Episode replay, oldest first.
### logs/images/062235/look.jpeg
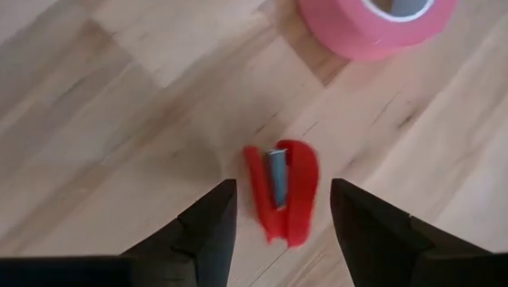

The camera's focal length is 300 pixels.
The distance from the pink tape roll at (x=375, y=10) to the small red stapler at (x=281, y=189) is 7.4 centimeters.
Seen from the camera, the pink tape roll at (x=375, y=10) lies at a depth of 10.5 centimeters.
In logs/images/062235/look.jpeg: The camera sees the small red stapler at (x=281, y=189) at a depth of 10.7 centimeters.
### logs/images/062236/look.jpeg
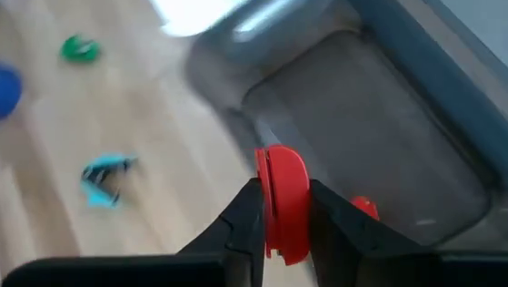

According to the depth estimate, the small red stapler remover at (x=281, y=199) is 9.2 centimeters from the camera.
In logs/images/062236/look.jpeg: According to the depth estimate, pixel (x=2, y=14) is 35.2 centimeters from the camera.
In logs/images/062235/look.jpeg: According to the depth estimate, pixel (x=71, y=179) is 10.2 centimeters from the camera.
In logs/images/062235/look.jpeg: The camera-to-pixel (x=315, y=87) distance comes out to 12.7 centimeters.
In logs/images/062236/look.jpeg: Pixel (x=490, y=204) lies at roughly 18.9 centimeters from the camera.
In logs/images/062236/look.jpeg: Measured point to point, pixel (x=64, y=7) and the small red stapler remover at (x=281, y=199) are 36.7 centimeters apart.
